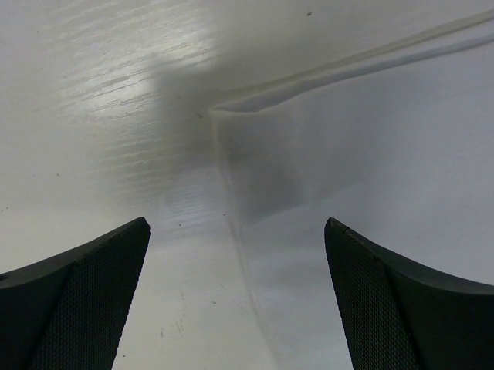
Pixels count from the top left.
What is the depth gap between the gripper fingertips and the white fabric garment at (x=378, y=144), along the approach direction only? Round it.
3 centimeters

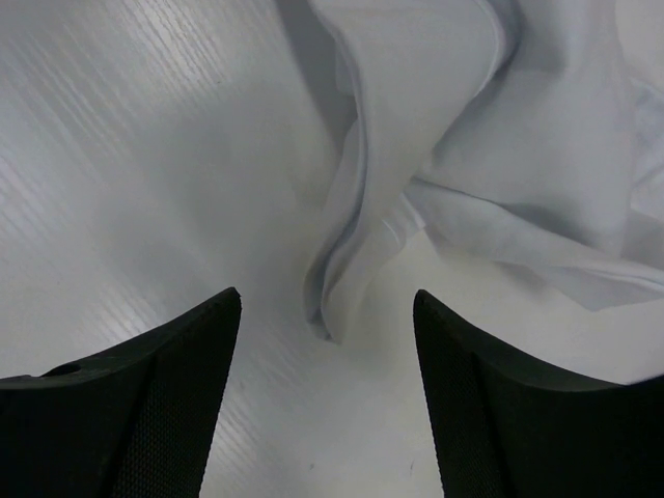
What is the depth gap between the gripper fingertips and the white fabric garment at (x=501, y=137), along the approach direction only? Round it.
6 centimeters

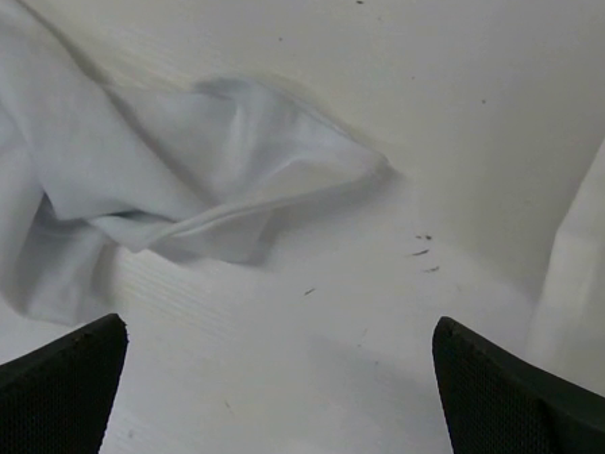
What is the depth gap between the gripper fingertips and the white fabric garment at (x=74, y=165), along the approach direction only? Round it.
16 centimeters

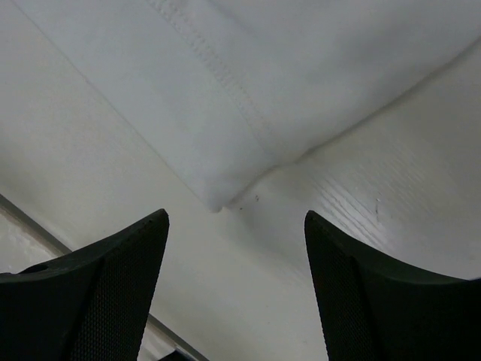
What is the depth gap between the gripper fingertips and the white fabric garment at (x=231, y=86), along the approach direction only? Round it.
6 centimeters

